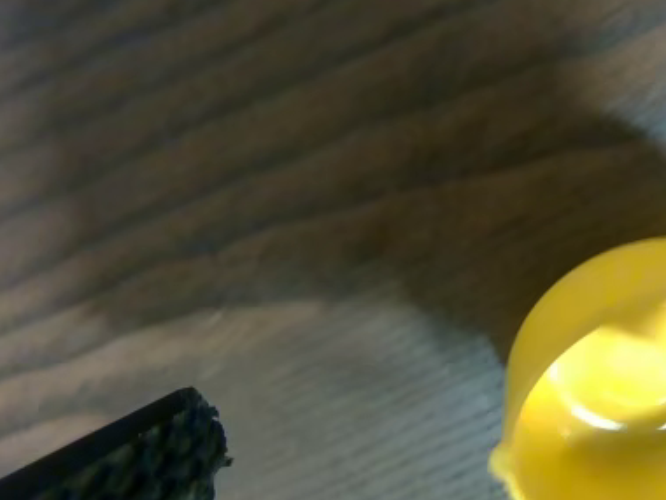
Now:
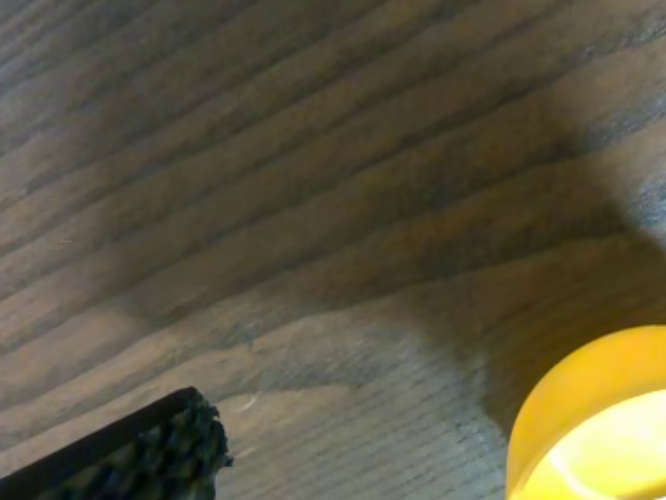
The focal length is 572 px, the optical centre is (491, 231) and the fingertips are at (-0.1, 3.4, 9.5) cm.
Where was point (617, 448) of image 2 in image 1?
[619, 368]
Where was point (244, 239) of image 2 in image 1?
[210, 134]
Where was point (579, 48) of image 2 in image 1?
out of view
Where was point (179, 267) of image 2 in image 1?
[130, 166]
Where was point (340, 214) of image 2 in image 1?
[320, 110]
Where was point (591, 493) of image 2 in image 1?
[591, 418]
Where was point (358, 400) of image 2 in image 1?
[333, 319]
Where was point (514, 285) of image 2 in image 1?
[508, 196]
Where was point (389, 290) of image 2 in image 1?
[371, 196]
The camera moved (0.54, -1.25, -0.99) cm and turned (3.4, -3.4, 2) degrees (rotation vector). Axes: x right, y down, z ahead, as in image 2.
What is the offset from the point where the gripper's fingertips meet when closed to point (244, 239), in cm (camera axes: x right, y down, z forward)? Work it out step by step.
Match in image 1: (210, 134)
Lens distortion: small
Without the rotation = (210, 134) rotated by (-3.4, 3.4, -2) degrees = (250, 180)
Parallax in y = 180 - 239 = -59 px
Pixels from centre = 180 - 231 = -51 px
Depth = (focal length * move down - pixels from centre * move ahead) / parallax = (572 * (-1.25) - (-51) * (-0.99)) / (-59) = (-715 - 50.49) / (-59) = -765.49 / (-59) = 13.0 cm
Right of the camera = (x - centre x) * depth / focal length = (244 - 491) * 13.0 / 572 = -5.6 cm
Down from the camera = (y - centre y) * depth / focal length = (239 - 231) * 13.0 / 572 = 0.2 cm
Offset = (right, down, depth) - fingertips = (-5.6, 0.2, 13.0) - (-0.1, 3.4, 9.5) = (-5.5, -3.2, 3.5) cm
Is that point where the fingertips would close? no
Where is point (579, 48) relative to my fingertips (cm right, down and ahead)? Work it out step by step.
Match in image 1: out of view, so can't triangulate
Depth: about 11.8 cm
Right of the camera = (x - centre x) * depth / focal length = (579 - 491) * 11.8 / 572 = 1.8 cm
Down from the camera = (y - centre y) * depth / focal length = (48 - 231) * 11.8 / 572 = -3.8 cm
Offset = (right, down, depth) - fingertips = (1.8, -3.8, 11.8) - (-0.1, 3.4, 9.5) = (1.9, -7.2, 2.3) cm
Is that point where the fingertips would close? no
